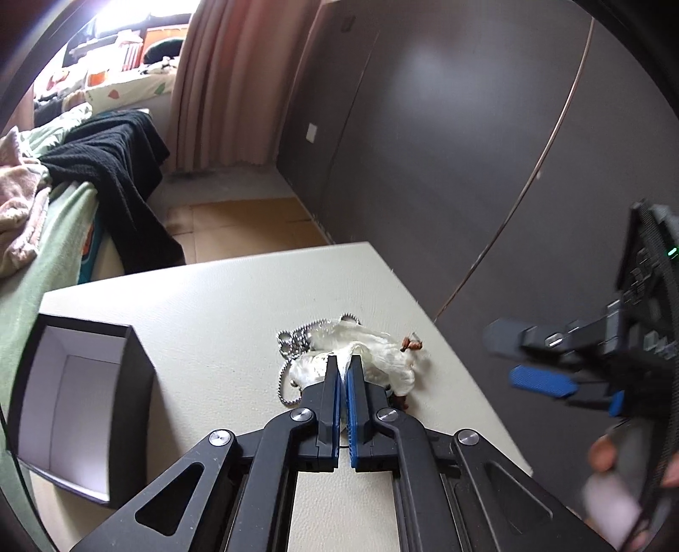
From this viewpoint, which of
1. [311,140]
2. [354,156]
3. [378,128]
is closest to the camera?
[378,128]

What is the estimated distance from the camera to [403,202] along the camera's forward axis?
0.720 metres

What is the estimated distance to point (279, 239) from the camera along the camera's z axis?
103.4cm

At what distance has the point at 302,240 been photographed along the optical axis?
1.066 metres

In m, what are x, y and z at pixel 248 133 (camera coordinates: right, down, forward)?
(-0.532, -0.919, 1.211)

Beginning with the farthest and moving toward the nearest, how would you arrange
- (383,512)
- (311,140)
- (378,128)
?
(311,140) → (378,128) → (383,512)

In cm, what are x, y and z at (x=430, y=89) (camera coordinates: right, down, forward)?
(24.7, -57.1, 52.9)

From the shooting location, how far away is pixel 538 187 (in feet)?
1.263

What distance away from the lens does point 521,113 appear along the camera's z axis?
35.7 centimetres

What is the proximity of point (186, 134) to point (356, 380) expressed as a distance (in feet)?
4.882

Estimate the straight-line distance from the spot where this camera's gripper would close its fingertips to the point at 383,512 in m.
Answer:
0.125

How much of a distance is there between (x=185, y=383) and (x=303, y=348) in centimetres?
10.4

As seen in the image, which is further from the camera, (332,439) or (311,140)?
(311,140)

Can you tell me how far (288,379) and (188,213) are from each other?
111.1 centimetres

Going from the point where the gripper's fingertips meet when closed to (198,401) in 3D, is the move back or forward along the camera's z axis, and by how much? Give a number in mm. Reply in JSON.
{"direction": "forward", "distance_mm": 31}

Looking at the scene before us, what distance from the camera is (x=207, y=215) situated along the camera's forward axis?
1.018 metres

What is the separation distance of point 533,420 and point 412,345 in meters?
0.507

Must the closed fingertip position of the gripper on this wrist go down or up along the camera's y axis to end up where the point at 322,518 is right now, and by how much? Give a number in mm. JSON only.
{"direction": "down", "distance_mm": 115}

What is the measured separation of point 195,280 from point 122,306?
84 millimetres

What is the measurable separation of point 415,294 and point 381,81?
73.3 cm

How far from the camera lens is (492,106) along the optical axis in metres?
0.407

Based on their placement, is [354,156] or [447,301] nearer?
[447,301]

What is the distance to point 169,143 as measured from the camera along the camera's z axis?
983 millimetres

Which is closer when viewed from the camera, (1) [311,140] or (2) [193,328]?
(2) [193,328]

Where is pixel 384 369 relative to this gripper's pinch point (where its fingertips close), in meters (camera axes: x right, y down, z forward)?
(0.026, 0.011, 0.024)

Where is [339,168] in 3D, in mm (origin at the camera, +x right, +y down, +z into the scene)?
(-10, -506, 961)

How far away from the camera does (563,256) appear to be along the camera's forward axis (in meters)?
0.369
